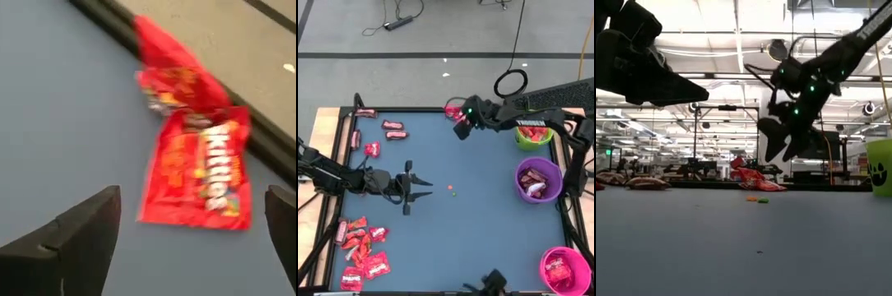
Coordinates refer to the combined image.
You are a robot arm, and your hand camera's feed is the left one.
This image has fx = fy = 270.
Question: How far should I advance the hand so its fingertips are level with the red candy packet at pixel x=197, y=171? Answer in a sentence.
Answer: It's 5.7 cm.

